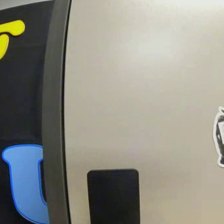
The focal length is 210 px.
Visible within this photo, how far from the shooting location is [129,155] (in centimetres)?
16.5

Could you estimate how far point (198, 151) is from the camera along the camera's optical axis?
0.165 meters

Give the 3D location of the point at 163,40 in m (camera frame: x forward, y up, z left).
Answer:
(0.194, 0.082, -0.047)

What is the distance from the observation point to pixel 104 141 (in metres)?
0.169

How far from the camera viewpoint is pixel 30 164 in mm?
624

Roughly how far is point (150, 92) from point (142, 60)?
3.5cm

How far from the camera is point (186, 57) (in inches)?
7.41

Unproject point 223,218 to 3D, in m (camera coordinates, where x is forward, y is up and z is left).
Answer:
(0.149, -0.103, -0.101)

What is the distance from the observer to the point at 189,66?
186 millimetres

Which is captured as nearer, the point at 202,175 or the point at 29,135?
the point at 202,175

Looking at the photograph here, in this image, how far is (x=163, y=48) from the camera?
191 mm

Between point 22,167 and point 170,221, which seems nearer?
point 170,221

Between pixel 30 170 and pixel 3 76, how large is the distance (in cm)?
40.5

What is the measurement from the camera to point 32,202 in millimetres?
578

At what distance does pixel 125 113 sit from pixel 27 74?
0.652m

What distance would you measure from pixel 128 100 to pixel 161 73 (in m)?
0.041

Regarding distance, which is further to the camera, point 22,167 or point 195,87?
point 22,167

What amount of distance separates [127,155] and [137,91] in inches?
2.43

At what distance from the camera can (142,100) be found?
0.581ft

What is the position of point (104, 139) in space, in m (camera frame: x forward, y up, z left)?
(0.169, -0.025, 0.006)
